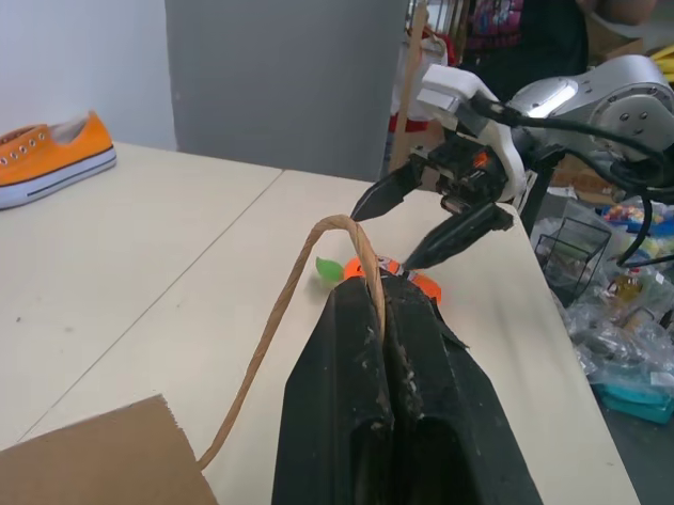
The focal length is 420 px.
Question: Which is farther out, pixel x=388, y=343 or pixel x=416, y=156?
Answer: pixel x=416, y=156

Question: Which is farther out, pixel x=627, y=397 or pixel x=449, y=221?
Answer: pixel x=627, y=397

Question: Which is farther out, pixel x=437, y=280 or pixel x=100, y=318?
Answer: pixel x=437, y=280

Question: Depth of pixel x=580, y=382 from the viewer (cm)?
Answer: 32.8cm

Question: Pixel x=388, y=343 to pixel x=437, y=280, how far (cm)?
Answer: 38.3cm

